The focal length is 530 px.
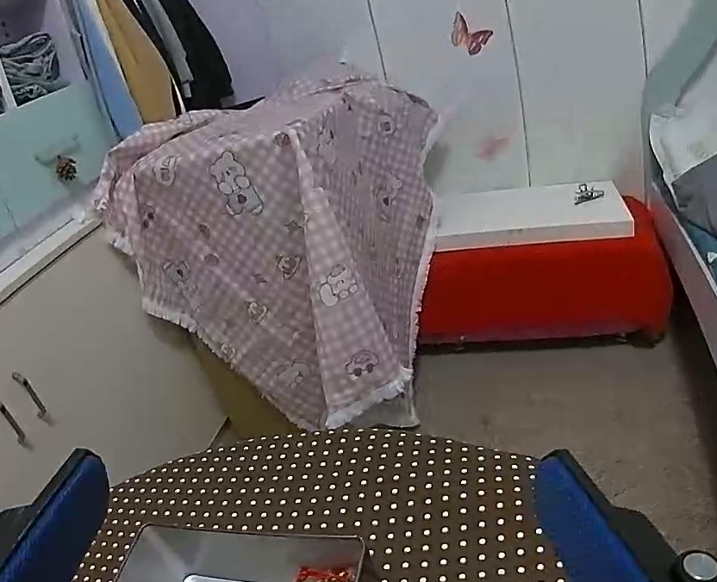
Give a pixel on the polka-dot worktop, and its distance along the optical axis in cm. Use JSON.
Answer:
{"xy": [459, 504], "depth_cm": 32.7}

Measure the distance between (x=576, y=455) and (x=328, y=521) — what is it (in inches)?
39.01

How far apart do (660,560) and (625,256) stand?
1.348 m

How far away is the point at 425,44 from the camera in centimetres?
142.6

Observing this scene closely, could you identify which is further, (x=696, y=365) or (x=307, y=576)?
(x=696, y=365)

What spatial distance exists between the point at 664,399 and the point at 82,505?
1420 mm

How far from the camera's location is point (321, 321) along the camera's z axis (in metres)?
0.987

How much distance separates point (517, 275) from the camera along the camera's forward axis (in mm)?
1354

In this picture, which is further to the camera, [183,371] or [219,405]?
[219,405]

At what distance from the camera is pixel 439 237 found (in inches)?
56.10

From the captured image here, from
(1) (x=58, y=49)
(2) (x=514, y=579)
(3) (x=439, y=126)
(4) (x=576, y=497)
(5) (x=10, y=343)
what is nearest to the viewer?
(4) (x=576, y=497)

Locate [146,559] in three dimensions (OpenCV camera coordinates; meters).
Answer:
(-0.127, 0.164, 0.276)

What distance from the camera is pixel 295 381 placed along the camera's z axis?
3.793ft

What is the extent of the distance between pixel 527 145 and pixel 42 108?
4.306 feet

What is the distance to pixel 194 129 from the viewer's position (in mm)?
1198

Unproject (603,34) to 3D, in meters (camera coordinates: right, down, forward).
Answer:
(0.705, -0.727, 1.269)

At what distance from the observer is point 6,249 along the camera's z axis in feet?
2.904

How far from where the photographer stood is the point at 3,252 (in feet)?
2.880
